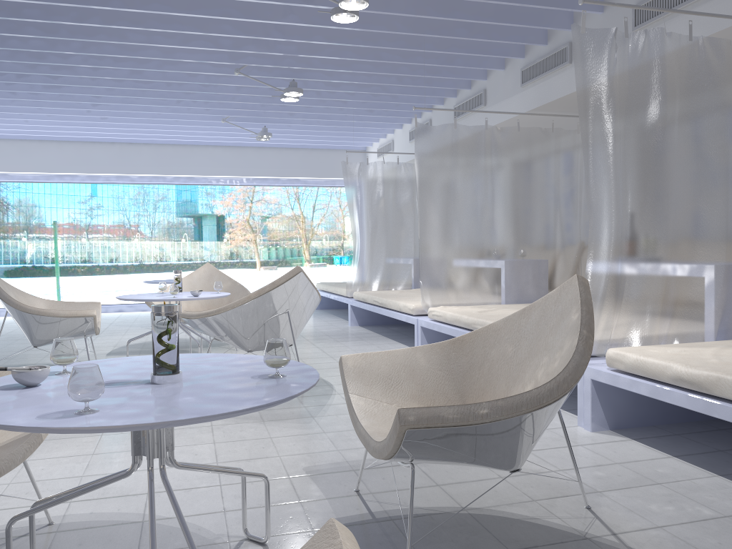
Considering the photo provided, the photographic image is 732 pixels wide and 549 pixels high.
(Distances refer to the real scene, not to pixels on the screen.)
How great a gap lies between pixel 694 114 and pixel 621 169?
497 millimetres

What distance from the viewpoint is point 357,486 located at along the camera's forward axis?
2223mm

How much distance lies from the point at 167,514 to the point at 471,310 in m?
2.98

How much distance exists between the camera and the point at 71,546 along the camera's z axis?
1834mm

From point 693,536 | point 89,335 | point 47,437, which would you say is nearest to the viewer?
point 693,536

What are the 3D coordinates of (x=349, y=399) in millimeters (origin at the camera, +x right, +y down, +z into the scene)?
(-57, 420, 2134)

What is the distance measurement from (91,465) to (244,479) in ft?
3.35

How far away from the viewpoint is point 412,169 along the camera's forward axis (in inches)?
289

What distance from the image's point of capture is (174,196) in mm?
11016

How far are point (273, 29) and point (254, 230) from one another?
6.84 metres

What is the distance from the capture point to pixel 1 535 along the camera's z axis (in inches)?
75.4

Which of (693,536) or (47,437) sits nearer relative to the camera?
(693,536)

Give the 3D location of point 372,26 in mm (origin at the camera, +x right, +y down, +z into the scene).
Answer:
(44, -1805, 4621)

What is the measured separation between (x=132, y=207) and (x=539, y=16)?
26.8ft

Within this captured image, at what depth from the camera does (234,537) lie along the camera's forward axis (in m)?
1.88

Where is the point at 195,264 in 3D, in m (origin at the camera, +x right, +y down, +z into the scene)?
(-3.00, -0.18, 11.15)

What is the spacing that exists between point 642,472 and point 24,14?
462cm

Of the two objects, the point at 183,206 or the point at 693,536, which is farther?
the point at 183,206

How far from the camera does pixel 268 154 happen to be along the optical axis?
9.68 meters

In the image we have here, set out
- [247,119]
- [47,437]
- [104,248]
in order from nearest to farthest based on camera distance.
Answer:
1. [47,437]
2. [247,119]
3. [104,248]

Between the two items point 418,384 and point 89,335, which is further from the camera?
point 89,335

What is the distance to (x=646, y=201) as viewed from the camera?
3017 millimetres

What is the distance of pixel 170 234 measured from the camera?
11022mm
